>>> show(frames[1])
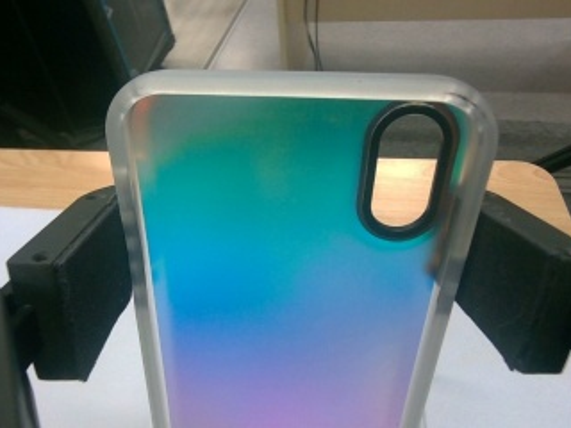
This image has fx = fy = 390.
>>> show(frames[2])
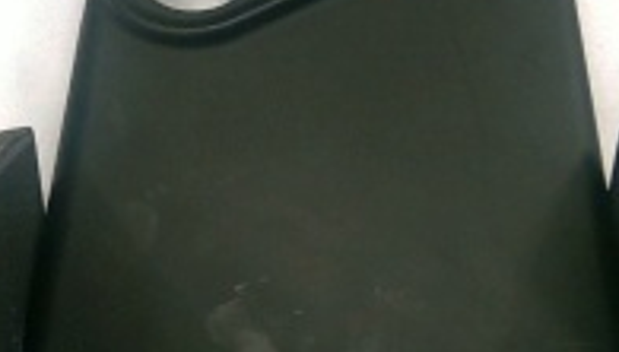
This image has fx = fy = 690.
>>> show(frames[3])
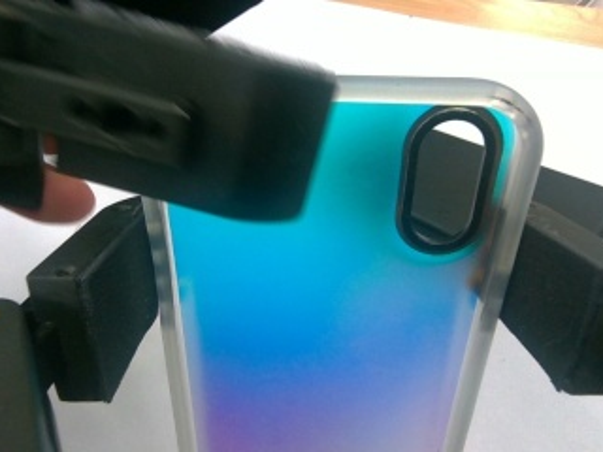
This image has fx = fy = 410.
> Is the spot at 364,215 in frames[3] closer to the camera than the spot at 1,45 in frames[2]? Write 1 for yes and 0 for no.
1
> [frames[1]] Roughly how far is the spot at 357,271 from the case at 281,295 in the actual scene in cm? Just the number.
1.8
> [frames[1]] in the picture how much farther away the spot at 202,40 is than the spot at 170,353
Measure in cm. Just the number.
195.9
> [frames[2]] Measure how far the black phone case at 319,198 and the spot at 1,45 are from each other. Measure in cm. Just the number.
6.4
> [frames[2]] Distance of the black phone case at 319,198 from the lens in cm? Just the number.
8.4
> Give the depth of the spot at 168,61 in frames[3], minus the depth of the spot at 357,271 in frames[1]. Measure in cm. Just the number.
-3.4
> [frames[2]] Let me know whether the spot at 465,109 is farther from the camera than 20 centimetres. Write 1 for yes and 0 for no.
0
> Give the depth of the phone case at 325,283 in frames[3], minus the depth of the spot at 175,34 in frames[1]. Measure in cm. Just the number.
-203.7
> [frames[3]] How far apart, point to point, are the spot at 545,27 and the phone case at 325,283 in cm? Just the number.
43.0
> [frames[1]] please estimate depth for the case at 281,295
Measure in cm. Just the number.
8.8
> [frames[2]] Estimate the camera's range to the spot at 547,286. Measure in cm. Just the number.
8.1
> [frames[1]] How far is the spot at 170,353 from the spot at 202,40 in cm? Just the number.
222.6
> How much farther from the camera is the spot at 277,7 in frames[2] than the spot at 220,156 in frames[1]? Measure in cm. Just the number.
2.1
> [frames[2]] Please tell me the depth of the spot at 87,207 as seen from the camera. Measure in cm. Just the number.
8.2
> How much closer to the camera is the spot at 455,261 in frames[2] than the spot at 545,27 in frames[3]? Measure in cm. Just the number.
30.9
